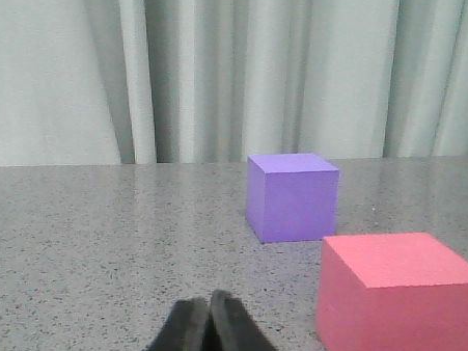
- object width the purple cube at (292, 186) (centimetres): 7.7
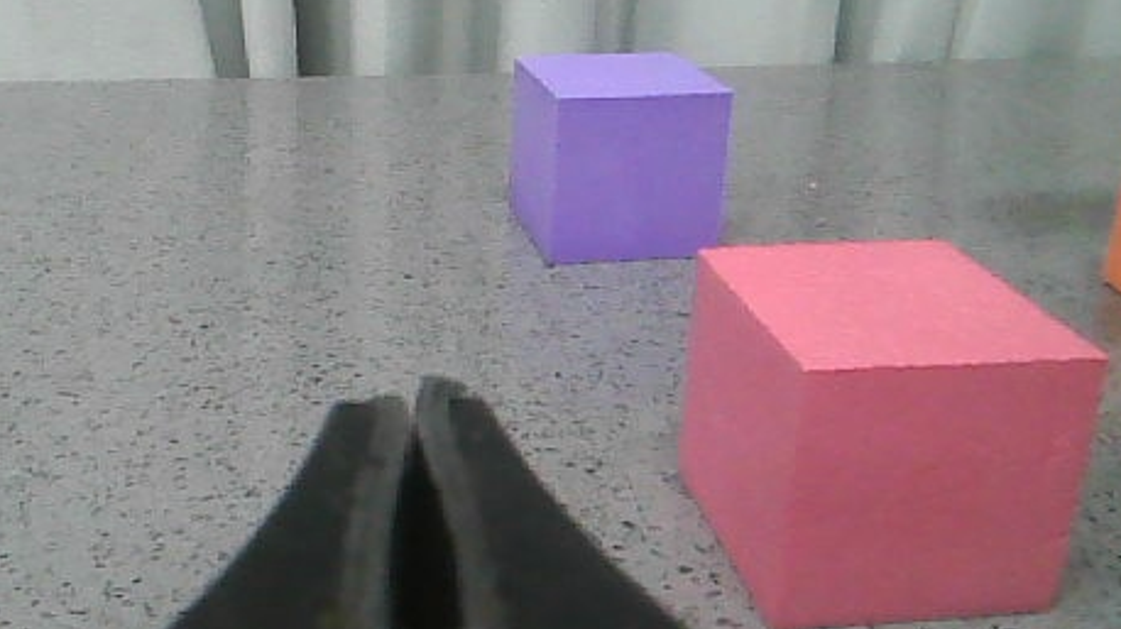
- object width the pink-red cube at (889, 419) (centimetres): 8.6
